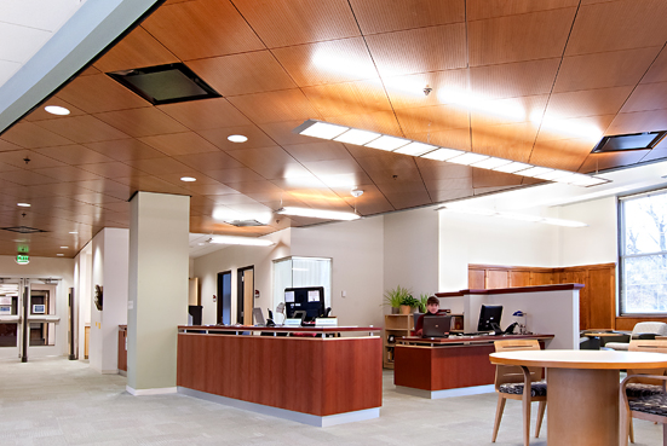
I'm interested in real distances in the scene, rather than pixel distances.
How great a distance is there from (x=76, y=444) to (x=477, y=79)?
16.7 feet

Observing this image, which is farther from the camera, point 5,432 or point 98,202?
point 98,202

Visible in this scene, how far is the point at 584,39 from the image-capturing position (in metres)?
4.32

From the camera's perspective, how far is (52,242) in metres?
15.8

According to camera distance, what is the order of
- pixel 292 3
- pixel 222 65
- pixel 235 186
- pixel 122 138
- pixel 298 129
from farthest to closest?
pixel 235 186
pixel 122 138
pixel 298 129
pixel 222 65
pixel 292 3

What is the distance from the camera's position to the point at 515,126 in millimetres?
6421

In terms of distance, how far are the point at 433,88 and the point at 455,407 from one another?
185 inches

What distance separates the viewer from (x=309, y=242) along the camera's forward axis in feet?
45.6

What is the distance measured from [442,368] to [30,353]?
14.5m

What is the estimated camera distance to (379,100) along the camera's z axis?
18.2 ft

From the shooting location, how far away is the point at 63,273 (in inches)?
776

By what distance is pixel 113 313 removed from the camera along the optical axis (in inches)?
519

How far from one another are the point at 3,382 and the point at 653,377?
11.3m

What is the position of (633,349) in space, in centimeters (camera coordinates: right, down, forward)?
(308, 130, 641)

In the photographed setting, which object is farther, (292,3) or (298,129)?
(298,129)

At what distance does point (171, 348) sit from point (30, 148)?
13.7ft

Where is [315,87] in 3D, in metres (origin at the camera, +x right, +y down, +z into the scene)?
(-0.16, -1.16, 5.22)

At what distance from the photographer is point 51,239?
15.3 metres

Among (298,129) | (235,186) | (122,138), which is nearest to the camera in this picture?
(298,129)

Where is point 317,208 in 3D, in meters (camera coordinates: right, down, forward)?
(-0.29, -0.27, 11.16)

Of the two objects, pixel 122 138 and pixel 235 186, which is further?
pixel 235 186

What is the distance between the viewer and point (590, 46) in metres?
4.43

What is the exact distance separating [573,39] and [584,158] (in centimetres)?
380
